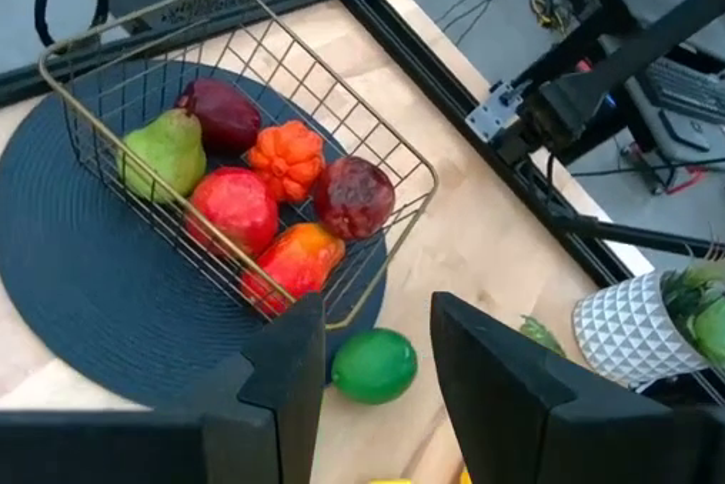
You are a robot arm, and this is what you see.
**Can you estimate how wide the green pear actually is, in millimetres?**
75

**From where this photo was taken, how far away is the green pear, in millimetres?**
382

